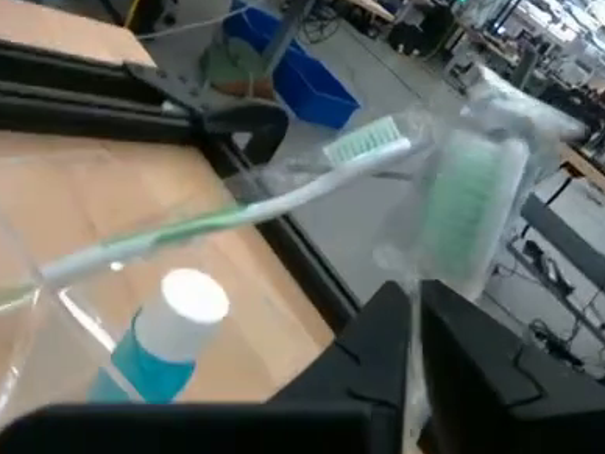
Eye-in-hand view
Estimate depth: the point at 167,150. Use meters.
The distance between the lens and the point at 167,150 is 0.372 meters.

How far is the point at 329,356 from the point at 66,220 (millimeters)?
Measured in 3D, the distance from the point at 329,356 to the point at 66,220 is 239 millimeters.

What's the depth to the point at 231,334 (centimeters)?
The distance between the lens and the point at 231,334 is 27.3 centimeters.

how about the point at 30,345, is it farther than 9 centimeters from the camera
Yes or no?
yes

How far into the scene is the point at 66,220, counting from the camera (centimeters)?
The point at 66,220 sits 27.4 centimeters from the camera.

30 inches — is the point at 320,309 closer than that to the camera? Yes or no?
yes

